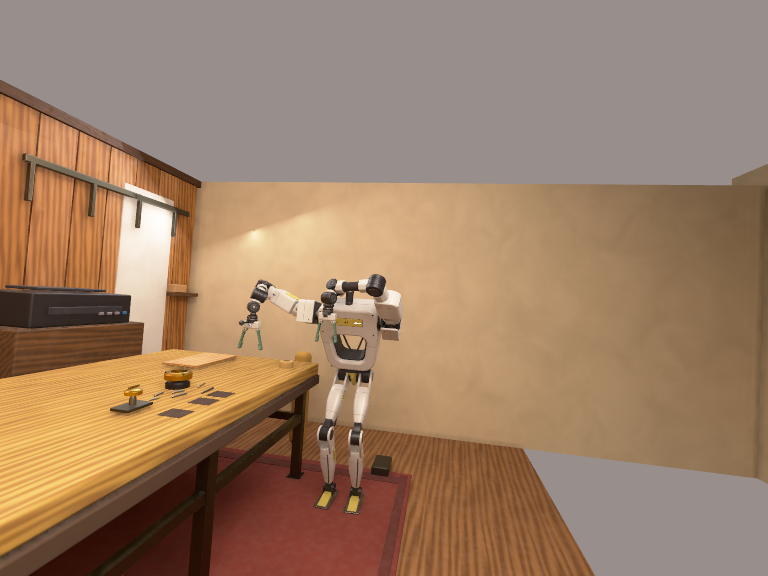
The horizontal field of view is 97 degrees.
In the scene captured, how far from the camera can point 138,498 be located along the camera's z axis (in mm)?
1105

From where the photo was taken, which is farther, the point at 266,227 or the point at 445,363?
the point at 266,227

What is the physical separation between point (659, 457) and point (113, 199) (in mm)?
5617

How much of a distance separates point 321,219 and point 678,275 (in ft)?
11.98

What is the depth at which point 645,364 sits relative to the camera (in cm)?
330.1

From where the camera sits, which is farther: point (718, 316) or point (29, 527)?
point (718, 316)

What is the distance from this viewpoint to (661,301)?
130.00 inches

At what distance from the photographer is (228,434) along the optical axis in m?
1.57

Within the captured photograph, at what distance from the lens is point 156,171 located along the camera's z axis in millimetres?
3548

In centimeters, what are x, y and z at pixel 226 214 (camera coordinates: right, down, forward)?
(-188.3, -87.9, 409.2)

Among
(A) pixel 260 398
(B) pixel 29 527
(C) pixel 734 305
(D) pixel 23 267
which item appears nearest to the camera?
(B) pixel 29 527

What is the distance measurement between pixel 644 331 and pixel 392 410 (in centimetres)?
261.6

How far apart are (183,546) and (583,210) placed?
410.6 centimetres

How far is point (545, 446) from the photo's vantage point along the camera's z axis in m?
3.41

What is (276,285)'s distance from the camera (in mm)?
3950

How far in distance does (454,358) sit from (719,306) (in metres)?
2.51

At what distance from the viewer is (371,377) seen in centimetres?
247.2

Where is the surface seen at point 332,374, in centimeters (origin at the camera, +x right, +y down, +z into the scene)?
(-57.2, 96.0, 379.8)

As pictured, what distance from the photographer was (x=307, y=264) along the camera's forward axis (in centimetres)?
390.0

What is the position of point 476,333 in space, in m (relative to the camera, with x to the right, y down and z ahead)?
(0.964, 0.474, 3.568)

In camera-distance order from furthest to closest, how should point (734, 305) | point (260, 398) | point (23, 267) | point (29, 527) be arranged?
1. point (734, 305)
2. point (23, 267)
3. point (260, 398)
4. point (29, 527)

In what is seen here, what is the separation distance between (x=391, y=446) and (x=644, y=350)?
2.61 m
